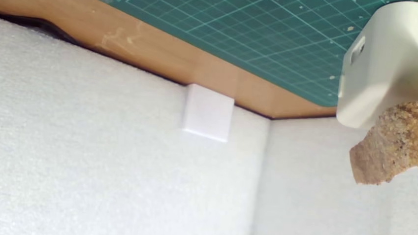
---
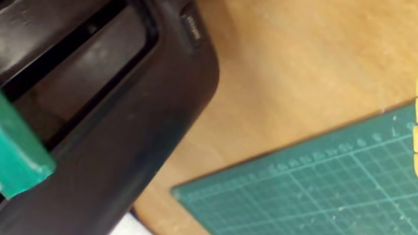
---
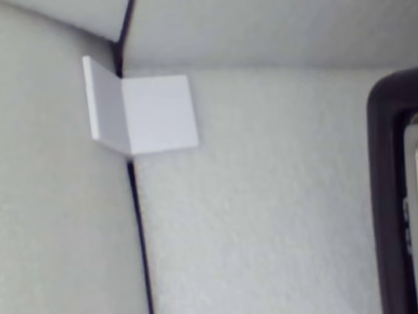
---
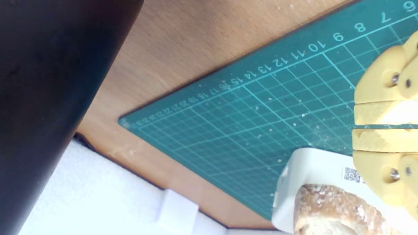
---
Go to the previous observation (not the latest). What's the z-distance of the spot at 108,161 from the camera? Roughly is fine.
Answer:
49 cm.
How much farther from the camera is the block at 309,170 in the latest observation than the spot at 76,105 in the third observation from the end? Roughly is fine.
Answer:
12 cm.
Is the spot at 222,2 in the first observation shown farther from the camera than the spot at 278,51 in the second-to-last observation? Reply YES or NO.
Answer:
NO.
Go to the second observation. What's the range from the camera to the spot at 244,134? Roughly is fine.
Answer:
44 cm.
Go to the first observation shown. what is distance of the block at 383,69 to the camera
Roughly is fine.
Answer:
24 cm.
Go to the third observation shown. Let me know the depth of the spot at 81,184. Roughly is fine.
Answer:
44 cm.
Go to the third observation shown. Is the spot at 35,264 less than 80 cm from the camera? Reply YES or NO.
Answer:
YES.
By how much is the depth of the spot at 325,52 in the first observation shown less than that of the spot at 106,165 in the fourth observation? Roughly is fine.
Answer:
21 cm.
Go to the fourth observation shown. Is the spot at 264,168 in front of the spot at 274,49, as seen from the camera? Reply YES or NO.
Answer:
NO.
